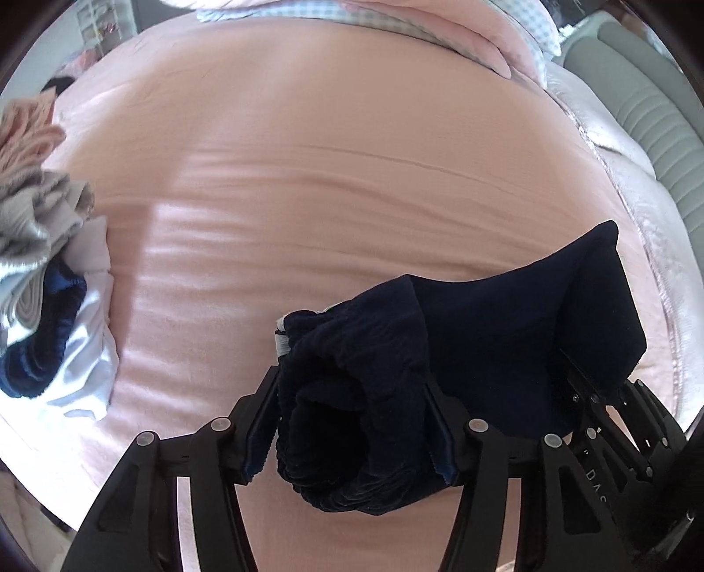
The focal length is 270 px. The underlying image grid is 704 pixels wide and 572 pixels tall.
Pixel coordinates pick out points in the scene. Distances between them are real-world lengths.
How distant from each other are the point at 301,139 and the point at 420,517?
0.441 m

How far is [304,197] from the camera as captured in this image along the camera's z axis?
0.889ft

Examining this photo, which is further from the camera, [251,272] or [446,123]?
[446,123]

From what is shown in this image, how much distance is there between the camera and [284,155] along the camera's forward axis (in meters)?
0.289

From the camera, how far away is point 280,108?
32.3 centimetres

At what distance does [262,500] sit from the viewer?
6.89 inches

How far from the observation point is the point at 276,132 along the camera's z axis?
30.2 centimetres

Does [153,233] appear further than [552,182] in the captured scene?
No

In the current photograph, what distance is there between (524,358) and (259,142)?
0.375 m

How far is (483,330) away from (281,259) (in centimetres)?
18.5

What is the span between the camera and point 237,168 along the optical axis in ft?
0.905

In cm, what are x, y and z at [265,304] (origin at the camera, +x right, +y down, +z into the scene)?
(-7.2, 0.3, 23.0)

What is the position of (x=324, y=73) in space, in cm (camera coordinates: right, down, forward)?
(-4.3, -42.6, 37.5)

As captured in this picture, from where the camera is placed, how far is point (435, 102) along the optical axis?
38.3 centimetres

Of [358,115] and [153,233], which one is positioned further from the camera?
[358,115]

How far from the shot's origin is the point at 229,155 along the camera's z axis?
0.281m

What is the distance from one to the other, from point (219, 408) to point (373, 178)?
287 mm

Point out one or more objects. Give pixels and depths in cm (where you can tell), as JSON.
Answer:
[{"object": "bed sheet", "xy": [330, 154], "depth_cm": 29.7}, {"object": "navy garment", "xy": [506, 317]}]
